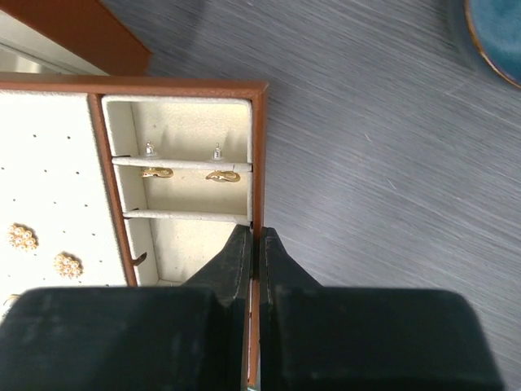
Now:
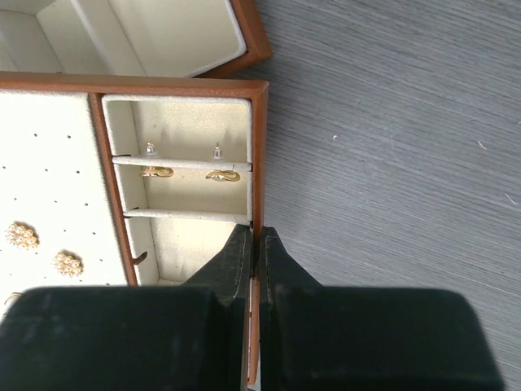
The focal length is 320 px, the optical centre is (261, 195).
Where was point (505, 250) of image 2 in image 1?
[389, 228]
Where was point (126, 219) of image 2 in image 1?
moved
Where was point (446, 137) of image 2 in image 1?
[341, 128]
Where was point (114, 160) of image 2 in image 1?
moved
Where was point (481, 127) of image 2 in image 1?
[366, 122]
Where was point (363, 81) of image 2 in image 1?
[277, 79]
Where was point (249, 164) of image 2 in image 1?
moved
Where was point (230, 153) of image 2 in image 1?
moved
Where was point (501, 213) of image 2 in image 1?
[384, 195]
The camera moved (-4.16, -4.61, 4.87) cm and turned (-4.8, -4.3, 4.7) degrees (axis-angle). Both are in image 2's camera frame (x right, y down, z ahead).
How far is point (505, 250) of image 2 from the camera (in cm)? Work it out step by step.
Same point in image 1: (389, 228)
Lens distortion: small
Without the rotation = (389, 228) rotated by (4.8, 4.3, -4.7) degrees = (418, 190)
Shift in x = 418 − 505 = -87 px
Pixels from centre = 418 − 261 = 157 px
Depth = (focal length × move right − pixels from centre × move ahead) / shift = (320 × (-4.16) − 157 × 4.87) / (-87) = (-1331.2 − 764.59) / (-87) = -2095.79 / (-87) = 24.1 cm
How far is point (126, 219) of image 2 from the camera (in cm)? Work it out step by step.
Same point in image 1: it moved, so can't triangulate
Depth ≈ 13.4 cm
